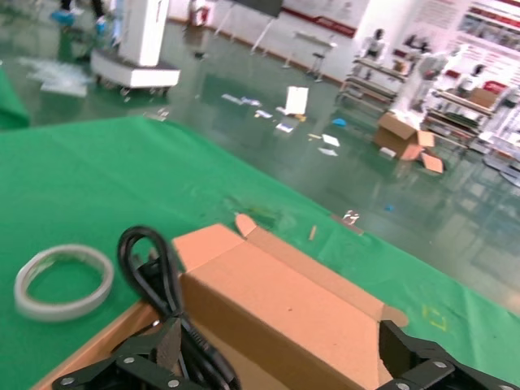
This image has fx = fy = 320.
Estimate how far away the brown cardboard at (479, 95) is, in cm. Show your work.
Real size ~ 43.4 cm
Opposite edges: (471, 92), (494, 102)
Size in pixels = sqrt((494 - 471)**2 + (102 - 92)**2) = 25 px
Depth = focal length * real size / size in pixels = 320 * 43.4 / 25 = 555.5 cm
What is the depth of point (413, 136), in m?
3.790
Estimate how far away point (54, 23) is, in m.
3.881
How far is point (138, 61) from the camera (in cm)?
270.1
